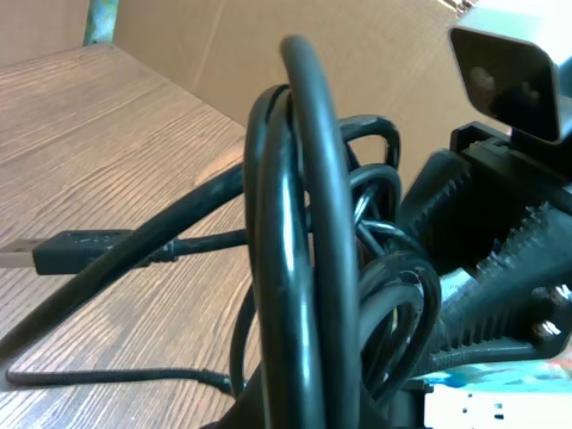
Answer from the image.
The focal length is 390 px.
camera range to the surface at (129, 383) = 0.443 m
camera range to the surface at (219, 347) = 0.515 m
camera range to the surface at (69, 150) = 0.630 m
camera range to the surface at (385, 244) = 0.121 m
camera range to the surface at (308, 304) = 0.065 m
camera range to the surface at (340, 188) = 0.067 m
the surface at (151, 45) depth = 0.863 m
